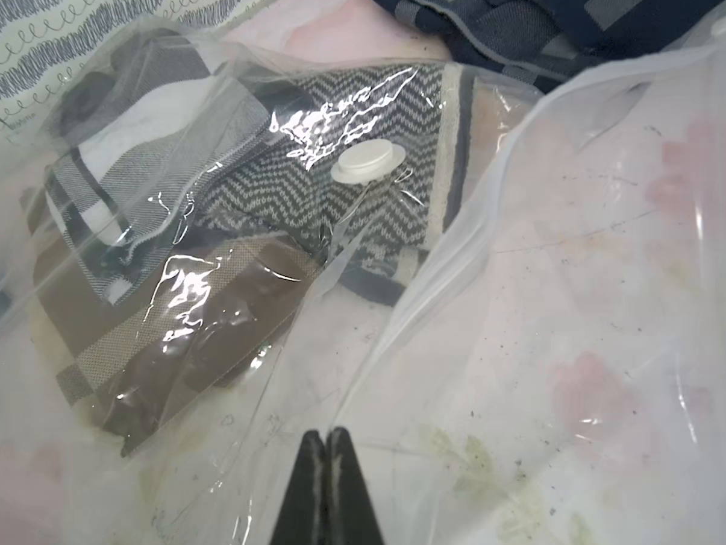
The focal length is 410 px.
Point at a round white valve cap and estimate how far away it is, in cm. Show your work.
Location: (371, 157)
Edges: (330, 172), (404, 149)
Span in pixels = √((404 − 330)² + (172 − 149)²) = 77 px
Physical span ≈ 6.2 cm
Distance = focal length × physical span ÷ span in pixels = 410 × 6.2 ÷ 77 = 33.0 cm
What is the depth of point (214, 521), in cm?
28.4
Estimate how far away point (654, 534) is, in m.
0.236
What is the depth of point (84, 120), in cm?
43.8
